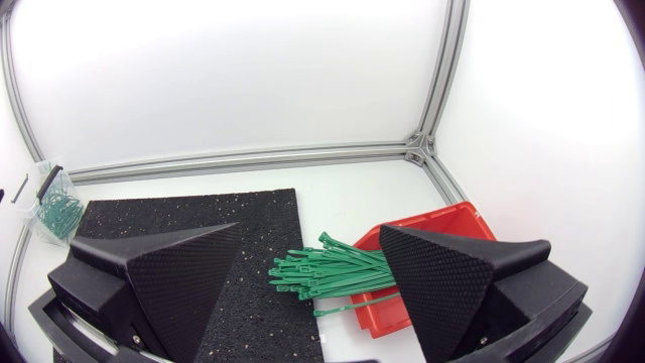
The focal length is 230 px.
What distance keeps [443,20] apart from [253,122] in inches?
20.58

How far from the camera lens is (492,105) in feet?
1.144

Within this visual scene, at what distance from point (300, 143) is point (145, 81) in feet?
1.365

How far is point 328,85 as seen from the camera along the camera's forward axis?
1.586 ft

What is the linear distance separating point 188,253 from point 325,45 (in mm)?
462

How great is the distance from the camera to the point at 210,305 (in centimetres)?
7.3

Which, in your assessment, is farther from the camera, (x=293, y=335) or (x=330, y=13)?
(x=330, y=13)

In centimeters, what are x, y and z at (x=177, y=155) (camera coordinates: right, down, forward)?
(-35.2, -3.7, 52.4)

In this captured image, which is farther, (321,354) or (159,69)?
(159,69)

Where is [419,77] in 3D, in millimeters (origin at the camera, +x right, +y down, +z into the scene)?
(262, -229, 488)

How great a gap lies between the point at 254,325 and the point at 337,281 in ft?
0.489

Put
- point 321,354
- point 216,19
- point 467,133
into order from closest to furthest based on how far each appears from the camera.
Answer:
point 321,354 < point 216,19 < point 467,133

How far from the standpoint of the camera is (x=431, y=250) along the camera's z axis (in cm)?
6.4

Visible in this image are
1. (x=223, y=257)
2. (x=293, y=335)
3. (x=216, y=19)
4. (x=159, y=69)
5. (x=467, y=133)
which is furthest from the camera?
(x=467, y=133)

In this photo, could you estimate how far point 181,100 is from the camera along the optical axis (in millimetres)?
441

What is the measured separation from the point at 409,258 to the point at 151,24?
1.782 feet

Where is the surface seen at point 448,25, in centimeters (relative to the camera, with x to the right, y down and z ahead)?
(31.1, -33.1, 37.9)

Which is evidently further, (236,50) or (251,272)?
(236,50)

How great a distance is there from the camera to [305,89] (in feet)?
1.585

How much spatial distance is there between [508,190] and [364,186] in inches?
12.99

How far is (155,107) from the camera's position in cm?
43.3

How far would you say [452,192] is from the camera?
1.541 feet

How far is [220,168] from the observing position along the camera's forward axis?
1.747 ft
